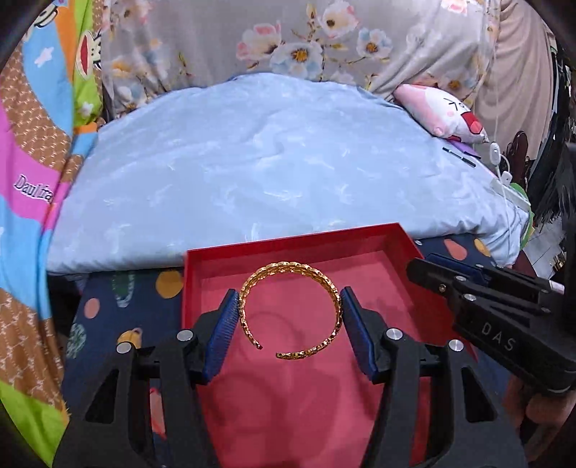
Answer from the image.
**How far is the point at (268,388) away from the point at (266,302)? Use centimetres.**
About 8.8 cm

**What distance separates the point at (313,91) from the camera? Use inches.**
About 28.2 in

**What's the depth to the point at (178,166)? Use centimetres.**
About 32.0 cm

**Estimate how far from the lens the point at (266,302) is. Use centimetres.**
About 21.7 cm

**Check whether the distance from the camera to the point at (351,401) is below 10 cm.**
No

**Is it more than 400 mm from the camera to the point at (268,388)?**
No

